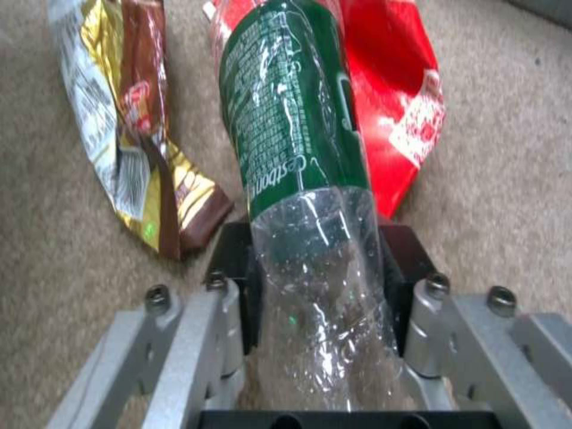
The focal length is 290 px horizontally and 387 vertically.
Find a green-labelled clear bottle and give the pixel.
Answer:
[297,148]

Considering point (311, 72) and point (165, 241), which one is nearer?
point (311, 72)

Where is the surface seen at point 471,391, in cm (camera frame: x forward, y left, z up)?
(6.6, -4.2, -3.0)

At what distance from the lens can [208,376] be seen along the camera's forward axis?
6.7cm

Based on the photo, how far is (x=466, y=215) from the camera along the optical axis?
0.549 ft

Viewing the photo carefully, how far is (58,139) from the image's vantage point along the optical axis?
0.17m

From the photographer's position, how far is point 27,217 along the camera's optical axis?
14.6cm

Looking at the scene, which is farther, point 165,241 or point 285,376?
point 165,241

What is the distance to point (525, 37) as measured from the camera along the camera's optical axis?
0.819ft

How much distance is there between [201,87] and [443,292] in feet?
0.56

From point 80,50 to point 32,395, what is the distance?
12.3 cm

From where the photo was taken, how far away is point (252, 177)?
0.10m

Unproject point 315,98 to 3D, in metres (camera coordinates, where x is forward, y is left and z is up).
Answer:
(0.091, -0.009, 0.027)

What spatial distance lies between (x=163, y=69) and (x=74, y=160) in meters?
0.07

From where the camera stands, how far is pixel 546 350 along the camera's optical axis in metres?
0.06

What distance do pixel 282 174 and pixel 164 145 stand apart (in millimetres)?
79

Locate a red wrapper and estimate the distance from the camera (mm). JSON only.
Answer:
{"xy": [394, 89], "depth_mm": 150}

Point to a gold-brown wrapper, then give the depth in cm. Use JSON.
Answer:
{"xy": [136, 132], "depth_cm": 13.1}

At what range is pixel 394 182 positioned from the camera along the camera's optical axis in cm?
13.7

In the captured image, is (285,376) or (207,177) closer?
(285,376)
